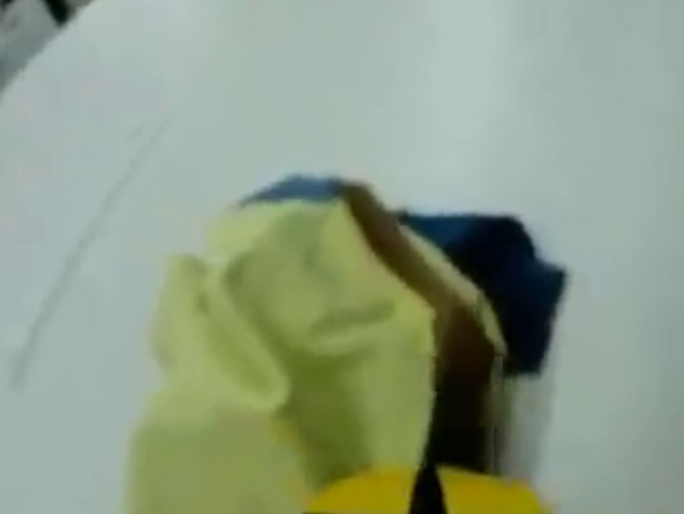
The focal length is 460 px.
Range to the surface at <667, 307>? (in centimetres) Approximately 20 centimetres.
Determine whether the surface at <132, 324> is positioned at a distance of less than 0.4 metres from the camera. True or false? True.
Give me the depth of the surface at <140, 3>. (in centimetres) Approximately 67 centimetres.
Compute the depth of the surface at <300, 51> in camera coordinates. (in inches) Approximately 16 inches.
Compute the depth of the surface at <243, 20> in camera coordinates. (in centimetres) Approximately 50 centimetres.
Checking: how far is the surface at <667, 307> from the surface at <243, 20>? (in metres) Approximately 0.52 metres.
